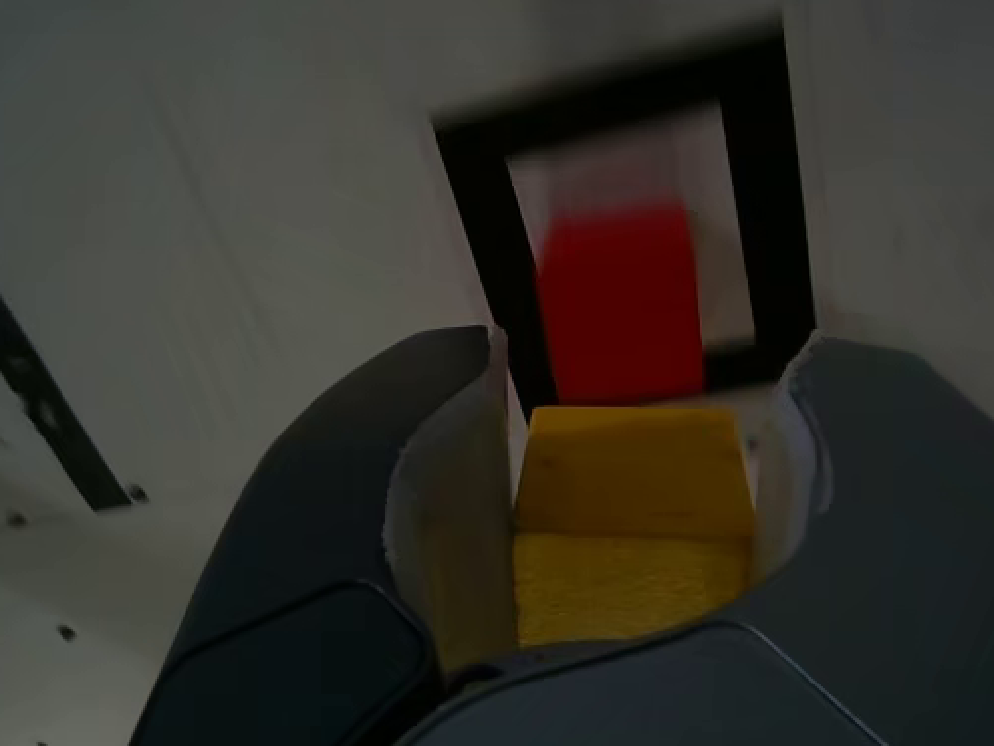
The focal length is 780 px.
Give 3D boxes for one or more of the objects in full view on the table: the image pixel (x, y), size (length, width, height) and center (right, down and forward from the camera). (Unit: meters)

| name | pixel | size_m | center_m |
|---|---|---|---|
| red block | [618, 294] | [0.039, 0.037, 0.049] | [0.034, -0.021, 0.215] |

